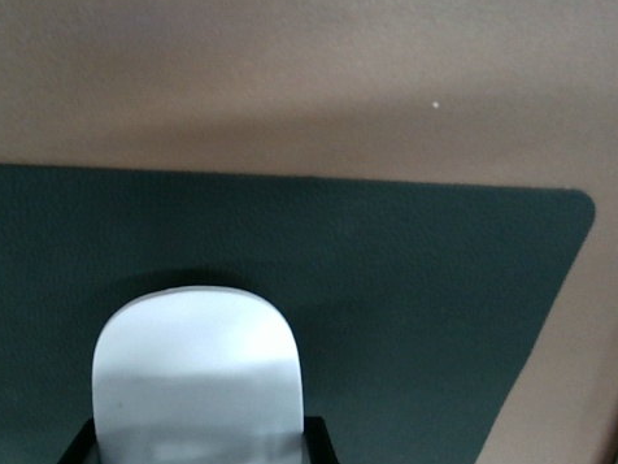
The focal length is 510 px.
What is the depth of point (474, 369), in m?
0.179
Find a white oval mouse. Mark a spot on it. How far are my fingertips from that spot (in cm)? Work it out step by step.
Where the fingertips would meet: at (206, 440), depth ~ 16.4 cm
White oval mouse: at (197, 386), depth ~ 13.8 cm
Forward = object depth - fingertip depth = 13.8 - 16.4 = -2.6 cm
Right of the fingertips ~ -0.1 cm
Down from the fingertips ~ -2.5 cm
Distance = sqrt(forward**2 + right**2 + down**2) = sqrt((-2.6)**2 + (-0.1)**2 + (-2.5)**2) = 3.6 cm
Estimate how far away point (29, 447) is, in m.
0.179
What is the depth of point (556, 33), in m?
0.122
